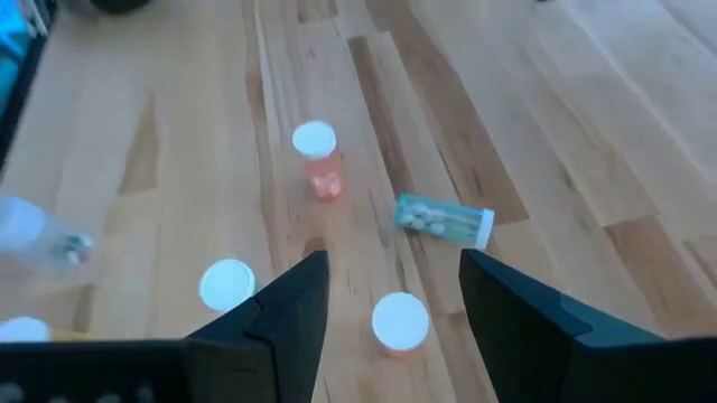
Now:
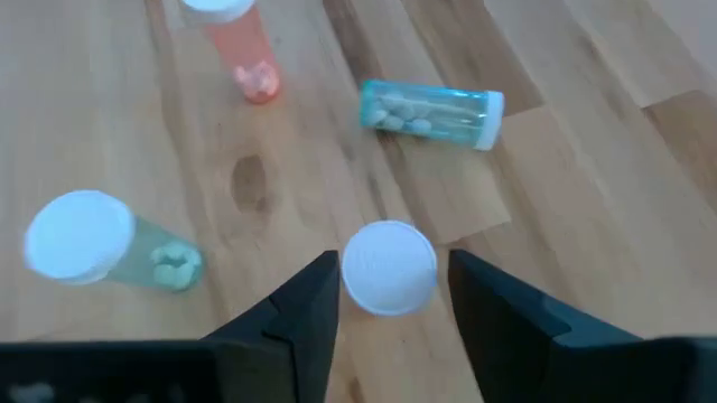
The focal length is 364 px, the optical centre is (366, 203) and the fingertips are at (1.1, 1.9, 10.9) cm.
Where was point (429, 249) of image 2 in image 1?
[427, 316]
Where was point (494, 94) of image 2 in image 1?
[488, 212]
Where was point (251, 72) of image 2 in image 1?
[324, 179]
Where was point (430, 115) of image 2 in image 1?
[444, 221]
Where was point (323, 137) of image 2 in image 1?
[368, 229]
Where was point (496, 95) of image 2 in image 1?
[489, 212]
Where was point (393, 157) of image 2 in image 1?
[416, 248]
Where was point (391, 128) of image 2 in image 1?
[416, 227]
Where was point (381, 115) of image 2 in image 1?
[410, 218]
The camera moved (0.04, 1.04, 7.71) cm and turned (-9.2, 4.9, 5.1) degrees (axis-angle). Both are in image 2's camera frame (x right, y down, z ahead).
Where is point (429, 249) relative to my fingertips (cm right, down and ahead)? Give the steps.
In image 1: (427, 316)
Lens distortion: small
With the camera's turn undone = (427, 316) rotated by (9.2, -4.9, -5.1) degrees = (401, 249)
Parallax in x = 401 − 429 = -28 px
Pixels from centre = 401 − 366 = 35 px
Depth = (focal length × move right − pixels from centre × move ahead) / parallax = (364 × 0.04 − 35 × 7.71) / (-28) = (14.56 − 269.85) / (-28) = -255.29 / (-28) = 9.1 cm
Right of the camera = (x − centre x) × depth / focal length = (429 − 366) × 9.1 / 364 = 1.6 cm
Down from the camera = (y − centre y) × depth / focal length = (249 − 203) × 9.1 / 364 = 1.1 cm
From the fingertips = (right, down, depth) − fingertips = (1.6, 1.1, 9.1) − (1.1, 1.9, 10.9) = (0.5, -0.8, -1.8) cm
Between the fingers? maybe
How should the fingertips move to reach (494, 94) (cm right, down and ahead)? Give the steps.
In image 1: (488, 212)
Lens distortion: small
With the camera's turn undone = (488, 212) rotated by (9.2, -4.9, -5.1) degrees = (453, 144)
Parallax in y = 144 − 94 = 50 px
Pixels from centre = 144 − 203 = -59 px
Depth = (focal length × move down − pixels from centre × move ahead) / parallax = (364 × 1.04 − (-59) × 7.71) / 50 = (378.56 − (-454.89)) / 50 = 833.45 / 50 = 16.7 cm
Right of the camera = (x − centre x) × depth / focal length = (494 − 366) × 16.7 / 364 = 5.9 cm
Down from the camera = (y − centre y) × depth / focal length = (94 − 203) × 16.7 / 364 = -5.0 cm
From the fingertips = (right, down, depth) − fingertips = (5.9, -5.0, 16.7) − (1.1, 1.9, 10.9) = (4.8, -6.9, 5.8) cm
Between the fingers? no
